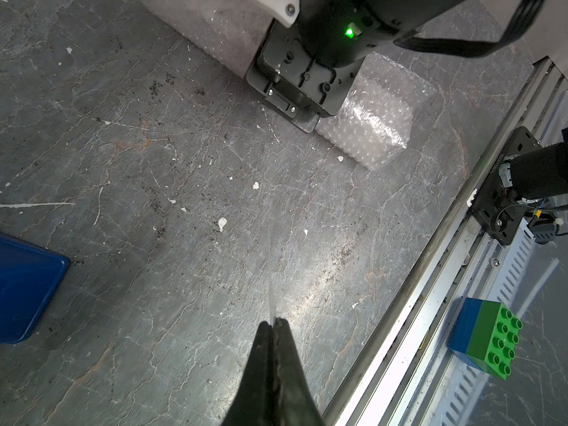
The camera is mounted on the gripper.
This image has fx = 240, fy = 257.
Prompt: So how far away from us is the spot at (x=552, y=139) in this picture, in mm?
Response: Maybe 452 millimetres.

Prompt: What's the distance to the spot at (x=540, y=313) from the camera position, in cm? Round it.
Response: Maybe 36 centimetres.

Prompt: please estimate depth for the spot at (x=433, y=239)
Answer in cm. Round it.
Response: Its depth is about 33 centimetres.

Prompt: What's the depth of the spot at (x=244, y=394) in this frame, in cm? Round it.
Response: Estimated at 6 centimetres.

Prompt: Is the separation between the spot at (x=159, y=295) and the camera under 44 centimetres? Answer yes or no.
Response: Yes.

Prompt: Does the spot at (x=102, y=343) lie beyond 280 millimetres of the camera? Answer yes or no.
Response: No.

